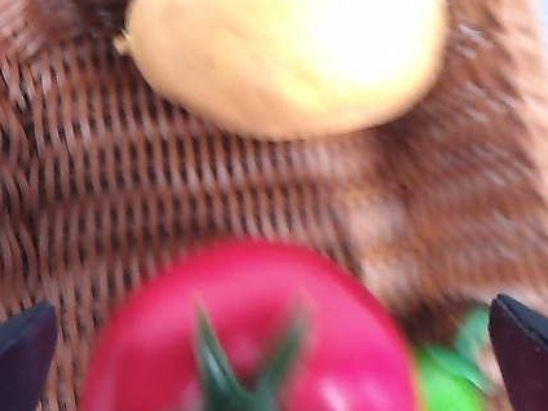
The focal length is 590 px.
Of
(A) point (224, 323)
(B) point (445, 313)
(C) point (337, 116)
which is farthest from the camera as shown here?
(B) point (445, 313)

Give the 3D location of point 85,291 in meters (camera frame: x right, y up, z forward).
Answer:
(-0.064, -0.029, 0.204)

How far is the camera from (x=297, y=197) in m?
0.212

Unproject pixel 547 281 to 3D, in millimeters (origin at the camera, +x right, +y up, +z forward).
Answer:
(77, -21, 168)

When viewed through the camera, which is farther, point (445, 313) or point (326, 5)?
point (445, 313)

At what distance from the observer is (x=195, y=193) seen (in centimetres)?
21.0

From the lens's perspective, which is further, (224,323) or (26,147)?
(26,147)

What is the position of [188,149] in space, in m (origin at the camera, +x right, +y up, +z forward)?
(-0.031, 0.020, 0.211)

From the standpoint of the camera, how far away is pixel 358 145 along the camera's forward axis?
0.217 metres

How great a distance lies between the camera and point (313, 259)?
151 millimetres

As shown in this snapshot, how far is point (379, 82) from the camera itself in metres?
0.164

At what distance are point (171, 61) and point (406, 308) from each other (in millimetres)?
120

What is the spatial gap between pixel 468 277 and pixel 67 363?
0.136 m

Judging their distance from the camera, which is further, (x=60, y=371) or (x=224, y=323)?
(x=60, y=371)

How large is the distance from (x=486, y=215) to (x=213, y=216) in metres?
0.091

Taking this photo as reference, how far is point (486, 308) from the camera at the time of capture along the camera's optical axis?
0.597 ft

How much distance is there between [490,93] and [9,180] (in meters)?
0.161

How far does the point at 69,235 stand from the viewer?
0.675ft

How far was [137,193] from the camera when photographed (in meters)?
0.209

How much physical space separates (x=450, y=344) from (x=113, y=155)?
12.9 centimetres

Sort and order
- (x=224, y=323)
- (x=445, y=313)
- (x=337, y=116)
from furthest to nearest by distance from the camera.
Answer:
(x=445, y=313)
(x=337, y=116)
(x=224, y=323)

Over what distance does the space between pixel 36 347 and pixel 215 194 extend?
103 millimetres

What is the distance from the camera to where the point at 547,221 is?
0.544 feet
